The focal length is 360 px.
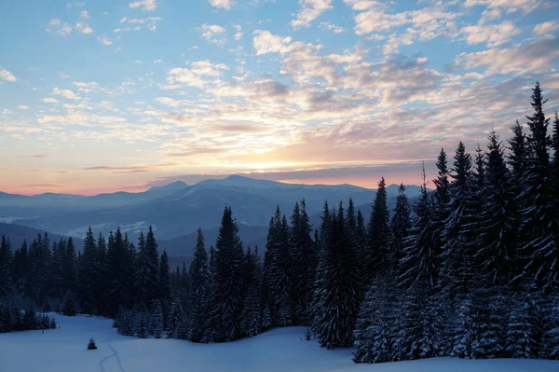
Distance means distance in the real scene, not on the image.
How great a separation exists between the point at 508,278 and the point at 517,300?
21.9 ft

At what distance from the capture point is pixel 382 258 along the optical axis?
46562mm

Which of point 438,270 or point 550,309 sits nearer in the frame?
point 550,309

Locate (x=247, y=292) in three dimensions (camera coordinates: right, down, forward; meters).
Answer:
(-5.01, 16.56, 55.50)

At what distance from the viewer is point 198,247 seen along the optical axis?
223 ft

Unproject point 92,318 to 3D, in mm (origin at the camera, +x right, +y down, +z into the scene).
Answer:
(-41316, 29261, 78750)

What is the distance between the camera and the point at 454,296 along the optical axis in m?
29.7

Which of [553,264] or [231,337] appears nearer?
[553,264]

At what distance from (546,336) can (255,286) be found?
3960 centimetres

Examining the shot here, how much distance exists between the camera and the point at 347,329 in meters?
40.7

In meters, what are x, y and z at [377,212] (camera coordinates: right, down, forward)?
(13.73, 3.64, 49.72)

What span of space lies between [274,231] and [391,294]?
106ft

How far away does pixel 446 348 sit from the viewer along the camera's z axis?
24891 mm

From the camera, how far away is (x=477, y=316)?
23031mm

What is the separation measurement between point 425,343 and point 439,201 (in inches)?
825

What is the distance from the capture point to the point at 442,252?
38.2 metres

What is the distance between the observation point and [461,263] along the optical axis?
98.6 ft

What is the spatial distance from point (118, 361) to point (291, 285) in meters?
27.6

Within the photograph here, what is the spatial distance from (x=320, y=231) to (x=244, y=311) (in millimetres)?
22582

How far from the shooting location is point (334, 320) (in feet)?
132

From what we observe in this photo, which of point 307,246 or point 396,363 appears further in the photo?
point 307,246

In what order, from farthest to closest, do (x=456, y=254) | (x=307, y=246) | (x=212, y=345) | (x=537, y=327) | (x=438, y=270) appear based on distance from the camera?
(x=307, y=246)
(x=212, y=345)
(x=438, y=270)
(x=456, y=254)
(x=537, y=327)

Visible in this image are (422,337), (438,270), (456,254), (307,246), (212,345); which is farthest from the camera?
(307,246)
